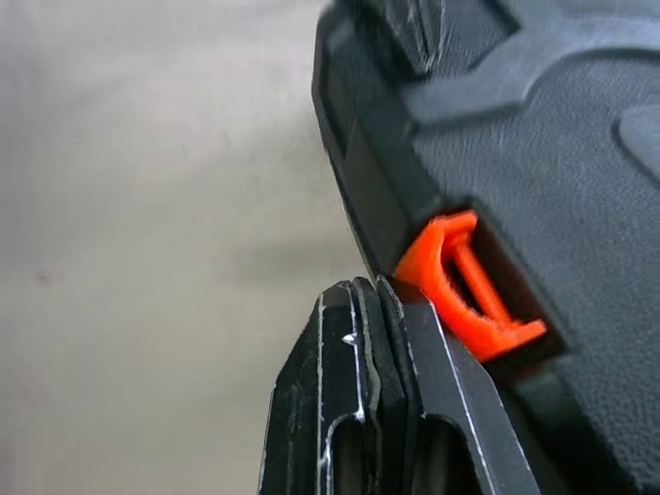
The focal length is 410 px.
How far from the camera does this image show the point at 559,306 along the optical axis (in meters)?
0.08

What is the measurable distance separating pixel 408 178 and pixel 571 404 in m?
0.06

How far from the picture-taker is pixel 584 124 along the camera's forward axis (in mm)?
103

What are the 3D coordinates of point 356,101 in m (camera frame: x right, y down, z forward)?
(0.008, -0.042, 0.115)

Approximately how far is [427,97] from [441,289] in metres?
0.05

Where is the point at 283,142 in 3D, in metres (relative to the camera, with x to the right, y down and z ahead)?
(-0.019, -0.046, 0.175)

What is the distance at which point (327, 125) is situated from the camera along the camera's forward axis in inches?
5.73

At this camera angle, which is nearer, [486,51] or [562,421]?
[562,421]

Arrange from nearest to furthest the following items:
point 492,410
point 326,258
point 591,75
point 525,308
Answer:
point 492,410, point 525,308, point 591,75, point 326,258

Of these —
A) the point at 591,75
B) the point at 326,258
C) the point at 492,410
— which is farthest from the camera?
the point at 326,258

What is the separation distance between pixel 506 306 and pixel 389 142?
0.05 m

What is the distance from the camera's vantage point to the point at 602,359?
0.08 meters

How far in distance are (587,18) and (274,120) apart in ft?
0.39

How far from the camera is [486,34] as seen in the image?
11.8 cm

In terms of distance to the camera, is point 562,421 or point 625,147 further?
point 625,147

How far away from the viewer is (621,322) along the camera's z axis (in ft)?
0.26

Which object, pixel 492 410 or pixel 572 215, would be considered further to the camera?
pixel 572 215

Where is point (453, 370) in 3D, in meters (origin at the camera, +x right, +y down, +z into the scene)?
(0.020, 0.020, 0.065)

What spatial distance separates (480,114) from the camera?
0.340 feet

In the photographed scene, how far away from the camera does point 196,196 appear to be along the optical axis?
16.4 centimetres

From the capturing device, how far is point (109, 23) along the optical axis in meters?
0.21

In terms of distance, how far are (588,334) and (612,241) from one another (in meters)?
0.02

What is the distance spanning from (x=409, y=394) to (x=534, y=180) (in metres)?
0.06
